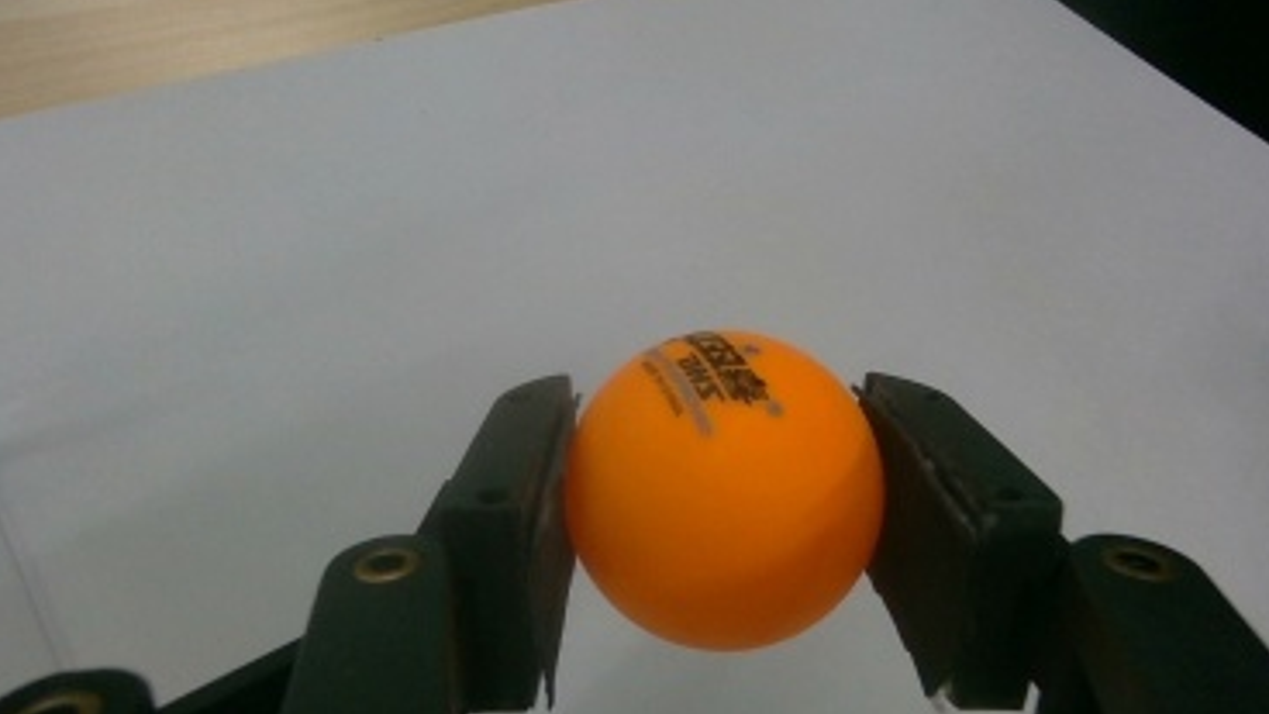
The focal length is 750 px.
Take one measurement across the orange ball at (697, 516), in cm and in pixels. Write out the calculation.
True span ≈ 3.2 cm
Endpoints: (612, 602), (834, 380)
Span in pixels = √((834 − 612)² + (602 − 380)²) = 314 px
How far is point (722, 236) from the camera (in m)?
0.277
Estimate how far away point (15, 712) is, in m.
0.054
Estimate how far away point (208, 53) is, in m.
0.300
